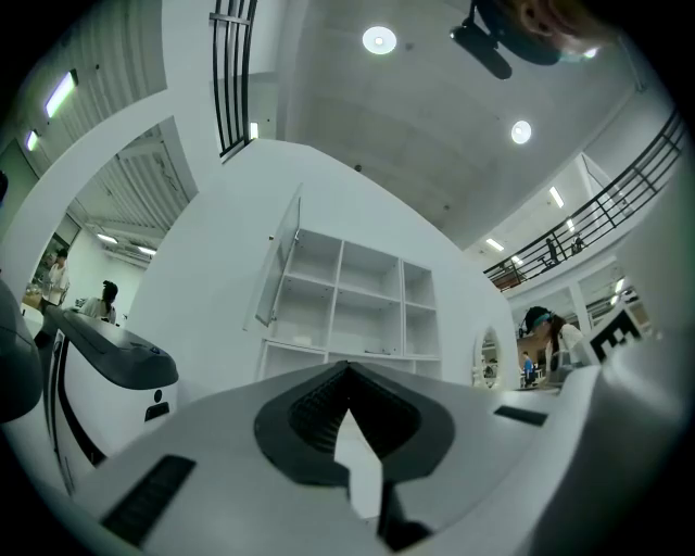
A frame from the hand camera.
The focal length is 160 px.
camera distance: pixel 493,255 less than the shelf at 349,300? Answer in JSON.
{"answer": false}

In this image, is pixel 328,281 over 0.5 meters away from the camera? Answer in JSON.
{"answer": true}

Quick one: depth of pixel 225,234? Report lengths in metres. Answer in JSON.
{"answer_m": 1.07}

depth of pixel 491,346
Report lengths in metres. Answer in JSON.
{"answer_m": 1.30}

am i right that pixel 424,289 is further from camera than pixel 472,294
Answer in JSON.
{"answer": false}

Find the depth of pixel 338,166. Report lengths in metres. Answer in JSON.
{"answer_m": 1.97}

